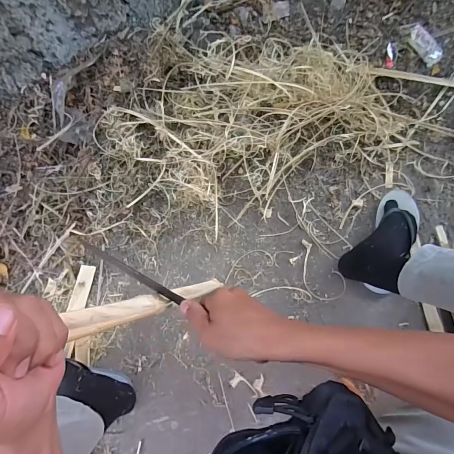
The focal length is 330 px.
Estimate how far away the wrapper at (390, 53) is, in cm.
89.2
